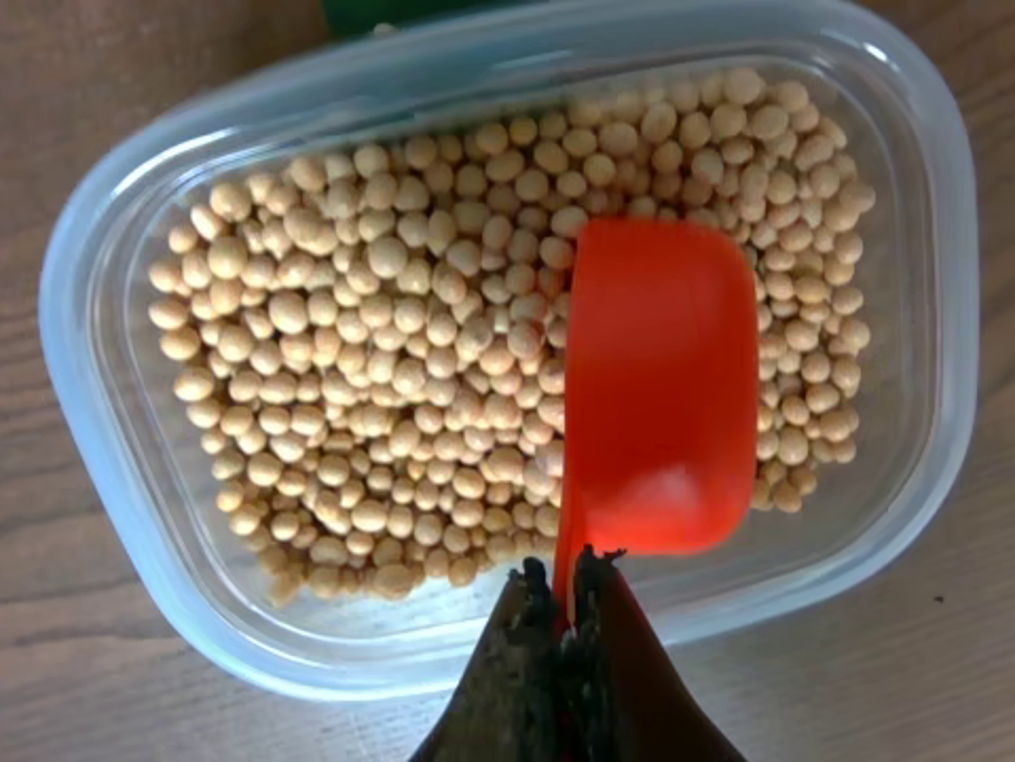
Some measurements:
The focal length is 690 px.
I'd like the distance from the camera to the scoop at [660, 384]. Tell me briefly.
10.5 cm or so.

